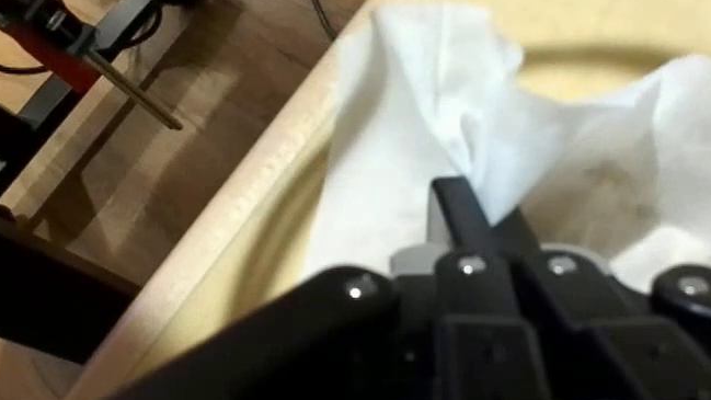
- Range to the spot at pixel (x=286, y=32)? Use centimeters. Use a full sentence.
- The spot at pixel (x=286, y=32) has a depth from the camera of 137.4 cm.
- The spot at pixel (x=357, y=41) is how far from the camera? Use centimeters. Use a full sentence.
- In camera coordinates, the spot at pixel (x=357, y=41) has a depth of 17.3 cm.
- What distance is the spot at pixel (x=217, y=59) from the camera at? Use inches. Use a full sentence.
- From the lens, the spot at pixel (x=217, y=59) is about 56.2 in away.
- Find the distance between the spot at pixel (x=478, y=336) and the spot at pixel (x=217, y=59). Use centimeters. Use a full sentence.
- Going straight from the spot at pixel (x=478, y=336) to the spot at pixel (x=217, y=59) covers 137.7 cm.
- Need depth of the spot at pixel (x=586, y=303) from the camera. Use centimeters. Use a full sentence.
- Seen from the camera, the spot at pixel (x=586, y=303) lies at a depth of 12.0 cm.
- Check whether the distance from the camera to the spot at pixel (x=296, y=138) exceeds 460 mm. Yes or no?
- no
